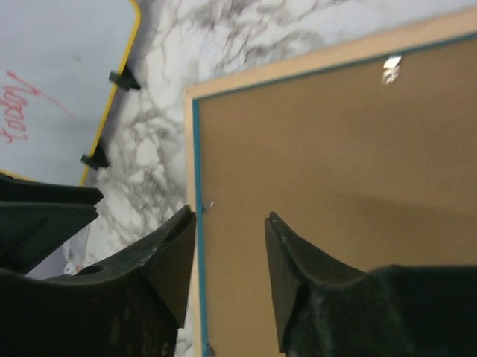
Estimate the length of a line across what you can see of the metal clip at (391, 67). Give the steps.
Physical span ~ 1.9 cm
Edge pixels: (389, 83), (393, 56)
Apparent span = sqrt((393 - 389)**2 + (83 - 56)**2) = 27 px
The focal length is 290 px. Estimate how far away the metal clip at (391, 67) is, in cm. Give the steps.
Depth = focal length * physical span / apparent span = 290 * 1.9 / 27 = 20.4 cm
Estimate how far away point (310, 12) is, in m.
0.241
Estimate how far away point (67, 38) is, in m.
0.366
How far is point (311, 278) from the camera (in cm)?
6.6
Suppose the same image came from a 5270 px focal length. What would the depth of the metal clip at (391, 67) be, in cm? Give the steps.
Depth = focal length * physical span / apparent span = 5270 * 1.9 / 27 = 370.9 cm
